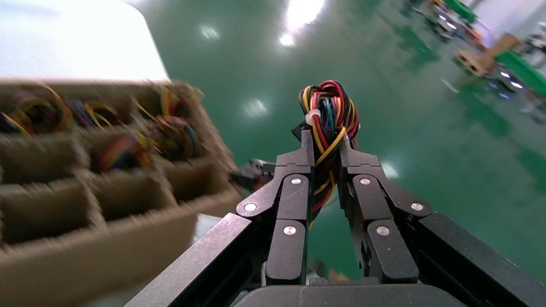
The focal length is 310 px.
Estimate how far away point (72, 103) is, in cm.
47.5
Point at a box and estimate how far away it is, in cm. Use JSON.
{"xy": [97, 226], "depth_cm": 39.9}
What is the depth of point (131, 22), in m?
1.06
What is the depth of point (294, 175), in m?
0.12
